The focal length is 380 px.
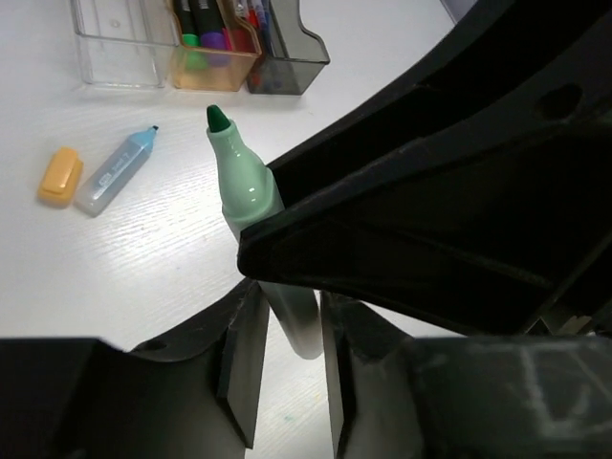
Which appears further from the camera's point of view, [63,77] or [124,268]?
[63,77]

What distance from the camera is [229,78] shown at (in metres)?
0.398

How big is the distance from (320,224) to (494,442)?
0.064m

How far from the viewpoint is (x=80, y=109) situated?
1.104 feet

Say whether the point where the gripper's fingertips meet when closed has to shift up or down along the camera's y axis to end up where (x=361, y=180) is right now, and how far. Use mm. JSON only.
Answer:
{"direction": "up", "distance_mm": 29}

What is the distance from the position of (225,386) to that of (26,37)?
41.0cm

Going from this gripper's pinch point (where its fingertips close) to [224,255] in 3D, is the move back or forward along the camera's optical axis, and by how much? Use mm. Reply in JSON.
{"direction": "forward", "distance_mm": 207}

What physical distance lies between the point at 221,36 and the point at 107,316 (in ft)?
0.987

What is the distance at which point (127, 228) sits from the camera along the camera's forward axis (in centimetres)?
32.3

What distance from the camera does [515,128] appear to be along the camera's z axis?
0.238 ft

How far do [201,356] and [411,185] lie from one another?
5.4 centimetres

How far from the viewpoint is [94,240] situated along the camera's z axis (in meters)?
0.308

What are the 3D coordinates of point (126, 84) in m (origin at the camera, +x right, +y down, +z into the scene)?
(-0.179, -0.147, 0.364)

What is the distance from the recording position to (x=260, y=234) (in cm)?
9.4

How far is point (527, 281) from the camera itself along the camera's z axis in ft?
0.294

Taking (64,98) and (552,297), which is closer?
(552,297)

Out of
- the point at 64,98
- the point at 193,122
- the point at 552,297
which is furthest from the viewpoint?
the point at 193,122

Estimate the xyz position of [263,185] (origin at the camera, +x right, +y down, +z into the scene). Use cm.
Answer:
(-1.2, -1.3, 9.7)

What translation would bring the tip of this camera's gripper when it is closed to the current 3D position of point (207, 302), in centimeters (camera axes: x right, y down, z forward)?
(-8.5, 4.5, 18.6)

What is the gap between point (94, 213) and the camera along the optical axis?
1.025ft

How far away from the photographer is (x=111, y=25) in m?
0.376

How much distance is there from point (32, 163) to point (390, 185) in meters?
0.335

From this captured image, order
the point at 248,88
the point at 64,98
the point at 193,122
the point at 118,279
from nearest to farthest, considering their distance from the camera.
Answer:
the point at 118,279
the point at 64,98
the point at 193,122
the point at 248,88

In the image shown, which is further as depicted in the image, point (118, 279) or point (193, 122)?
point (193, 122)

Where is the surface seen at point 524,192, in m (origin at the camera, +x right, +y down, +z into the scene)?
(0.045, -0.009, 0.078)

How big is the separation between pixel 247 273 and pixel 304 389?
286mm

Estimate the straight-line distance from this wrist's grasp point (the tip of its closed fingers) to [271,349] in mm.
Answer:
222
